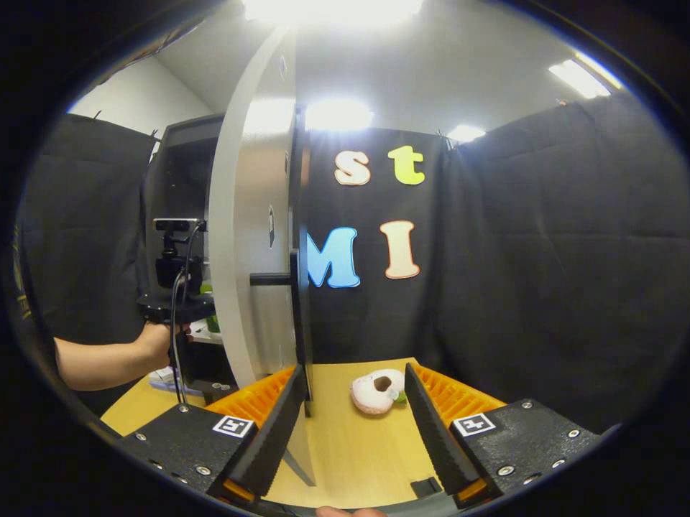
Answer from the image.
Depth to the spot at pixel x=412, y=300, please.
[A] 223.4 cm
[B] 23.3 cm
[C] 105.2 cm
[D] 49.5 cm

C

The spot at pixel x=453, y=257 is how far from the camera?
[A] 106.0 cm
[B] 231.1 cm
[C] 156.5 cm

A

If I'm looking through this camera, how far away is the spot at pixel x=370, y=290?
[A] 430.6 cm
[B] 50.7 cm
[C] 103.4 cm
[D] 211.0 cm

C

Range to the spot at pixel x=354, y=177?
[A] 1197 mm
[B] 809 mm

A

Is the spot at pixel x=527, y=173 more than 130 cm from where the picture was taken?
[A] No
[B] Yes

A

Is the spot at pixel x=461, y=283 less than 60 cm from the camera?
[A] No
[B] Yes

A

